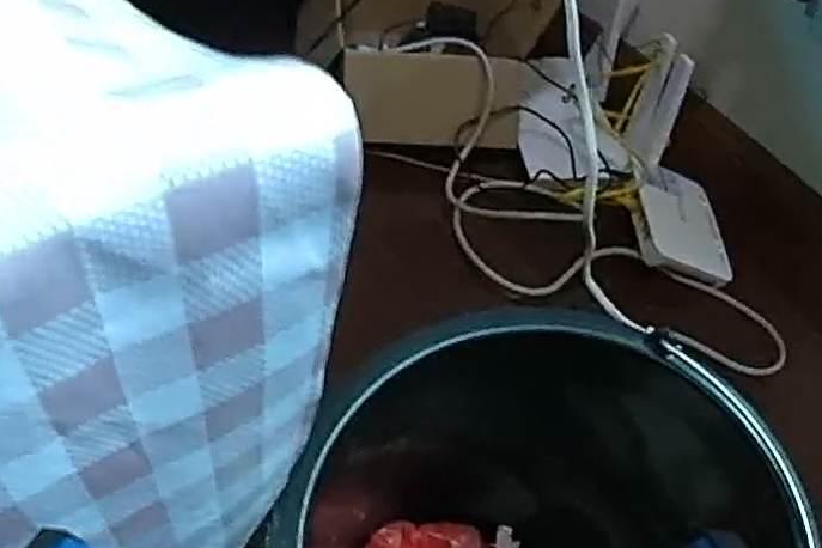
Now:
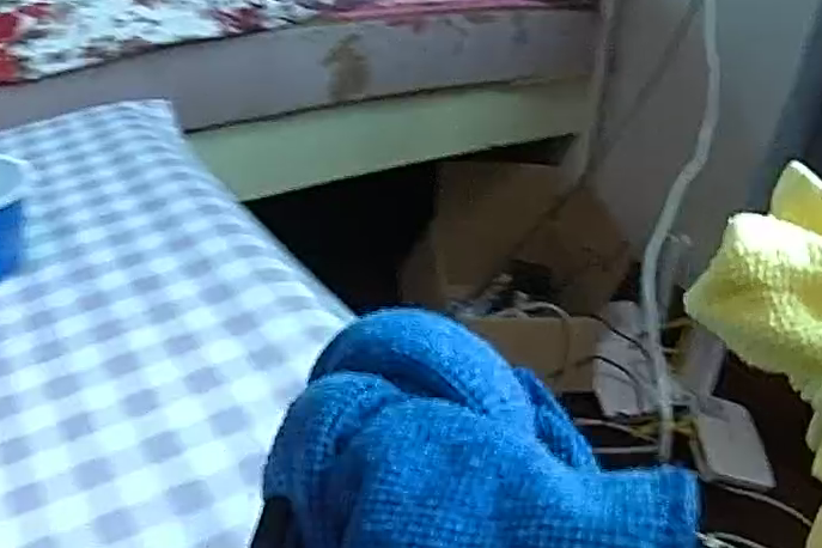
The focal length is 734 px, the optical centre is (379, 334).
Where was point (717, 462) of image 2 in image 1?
[663, 242]
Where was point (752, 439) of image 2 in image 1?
[706, 222]
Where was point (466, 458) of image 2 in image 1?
out of view
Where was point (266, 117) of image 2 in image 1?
out of view
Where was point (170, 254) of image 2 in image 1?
out of view
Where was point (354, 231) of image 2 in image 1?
out of view
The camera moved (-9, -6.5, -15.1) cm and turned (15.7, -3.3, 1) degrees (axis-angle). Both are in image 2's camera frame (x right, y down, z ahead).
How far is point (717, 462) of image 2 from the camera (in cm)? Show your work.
In image 1: (663, 242)
Lens distortion: too large to triangulate
Depth ≈ 81.2 cm
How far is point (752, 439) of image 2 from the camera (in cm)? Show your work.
In image 1: (706, 222)
Lens distortion: too large to triangulate
Depth ≈ 86.6 cm
